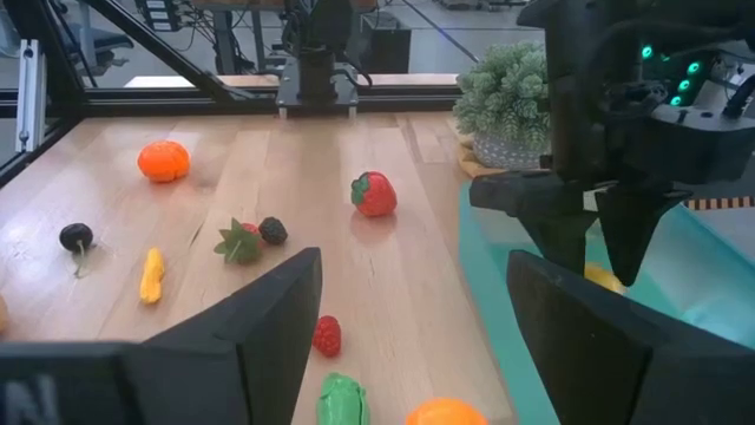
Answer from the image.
Gripper aimed at the strawberry at column 373, row 194, within 4 centimetres? No
Is the green pod at column 342, row 403 higher or lower than the gripper's aim point in the wrist camera, and by what distance? Answer in a sentence. On the wrist cam picture, the green pod at column 342, row 403 is away from where the fingers aim, vertically, by 13 centimetres down.
From the tips of the fingers, how far forward along the approach axis is the green pod at column 342, row 403? Answer in a sentence. To be level with the green pod at column 342, row 403, the gripper must still advance 7 centimetres.
